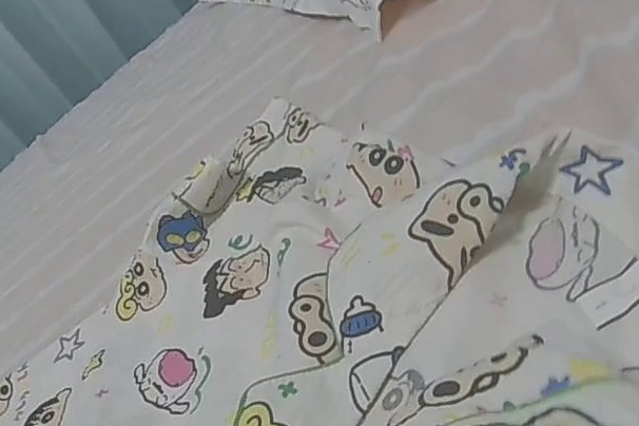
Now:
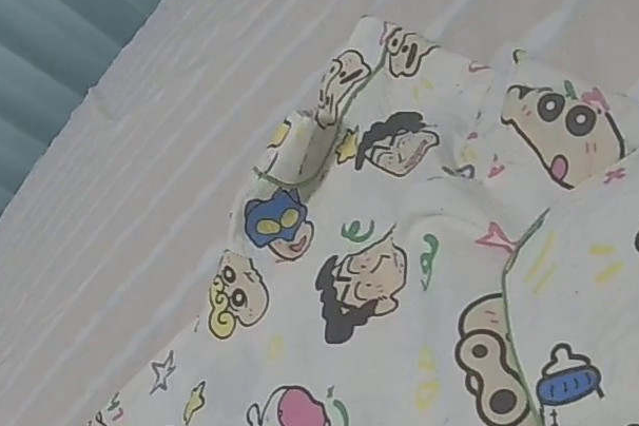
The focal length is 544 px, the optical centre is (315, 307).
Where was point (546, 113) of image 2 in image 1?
[373, 160]
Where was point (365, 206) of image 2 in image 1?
[248, 225]
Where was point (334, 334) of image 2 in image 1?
[210, 312]
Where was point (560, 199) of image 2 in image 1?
[372, 213]
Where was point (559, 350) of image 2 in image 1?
[355, 300]
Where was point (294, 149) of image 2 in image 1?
[205, 182]
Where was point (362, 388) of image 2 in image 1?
[224, 346]
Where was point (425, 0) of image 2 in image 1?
[325, 92]
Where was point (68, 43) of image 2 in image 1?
[21, 91]
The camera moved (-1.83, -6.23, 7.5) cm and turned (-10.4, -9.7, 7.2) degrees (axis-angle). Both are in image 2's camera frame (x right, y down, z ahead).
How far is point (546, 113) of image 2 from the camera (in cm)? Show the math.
Match in image 1: (373, 160)
Lens distortion: too large to triangulate
Estimated depth ≈ 17.6 cm
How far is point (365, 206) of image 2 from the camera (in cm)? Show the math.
Match in image 1: (248, 225)
Lens distortion: small
Corrected for the turn = (248, 225) rotated by (10.4, 9.7, -7.2) degrees = (323, 125)
Parallax in y = 125 − 206 = -81 px
Pixels from centre = 125 − 307 = -182 px
Depth = (focal length × move down − pixels from centre × move ahead) / parallax = (544 × (-6.23) − (-182) × 7.5) / (-81) = (-3389.12 − (-1365)) / (-81) = -2024.12 / (-81) = 25.0 cm
